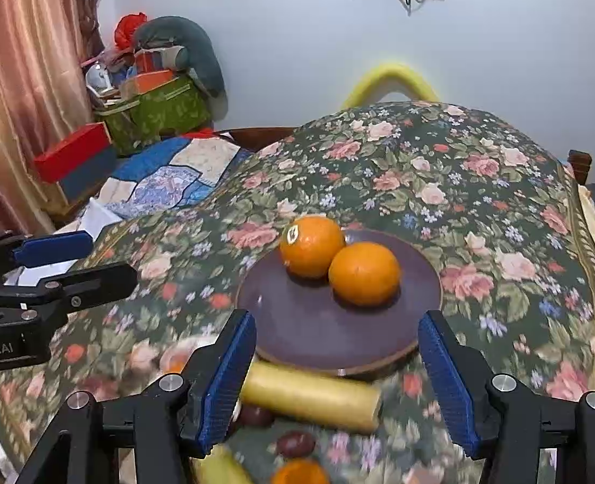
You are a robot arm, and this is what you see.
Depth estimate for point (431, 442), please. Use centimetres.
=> 19.3
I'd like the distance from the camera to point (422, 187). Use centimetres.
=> 46.1
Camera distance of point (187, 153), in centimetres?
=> 103.8
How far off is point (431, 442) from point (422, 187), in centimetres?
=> 36.0
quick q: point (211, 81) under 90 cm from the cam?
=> No.
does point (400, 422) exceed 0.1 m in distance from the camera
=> Yes.
